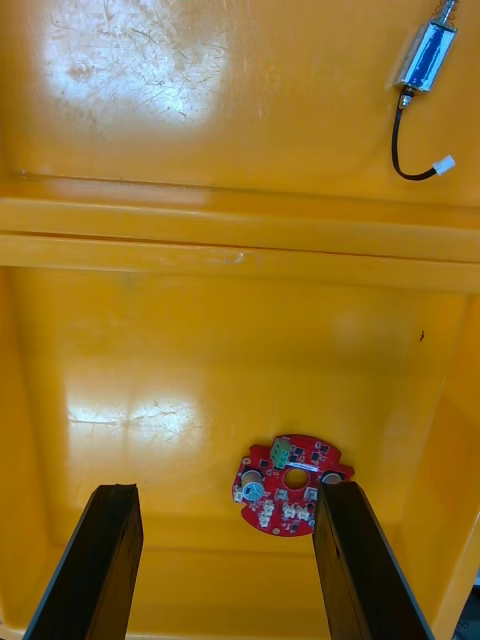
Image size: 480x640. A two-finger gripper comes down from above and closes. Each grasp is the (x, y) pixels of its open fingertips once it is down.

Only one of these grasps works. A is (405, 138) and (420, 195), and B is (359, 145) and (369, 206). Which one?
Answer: A

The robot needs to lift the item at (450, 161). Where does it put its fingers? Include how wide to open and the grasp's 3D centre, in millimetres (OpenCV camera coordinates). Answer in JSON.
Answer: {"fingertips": [[404, 136], [406, 200]], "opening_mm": 33, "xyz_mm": [95, -76, 211]}

